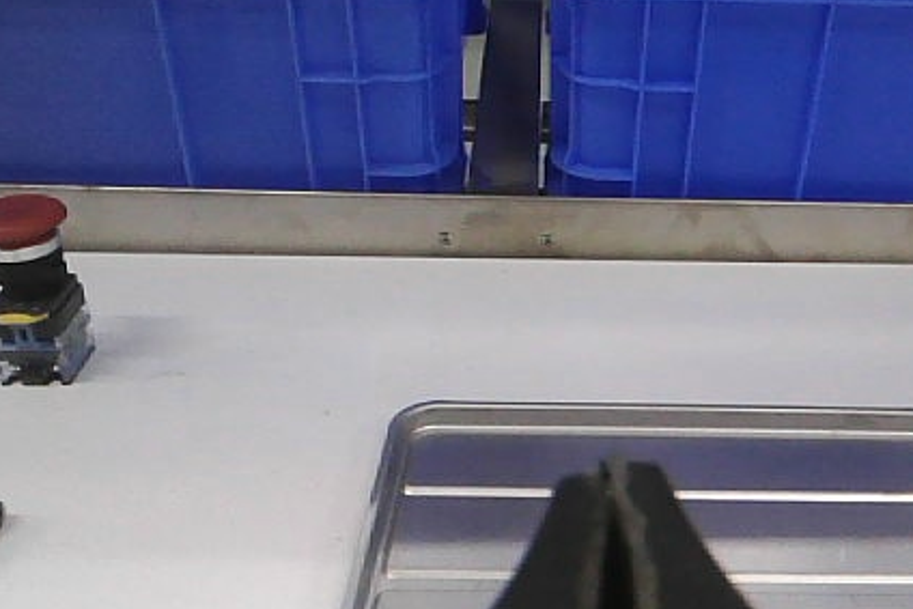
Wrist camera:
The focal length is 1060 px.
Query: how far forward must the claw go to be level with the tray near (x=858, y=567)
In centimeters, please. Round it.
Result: 22 cm
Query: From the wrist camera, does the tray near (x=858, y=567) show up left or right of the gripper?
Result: Right
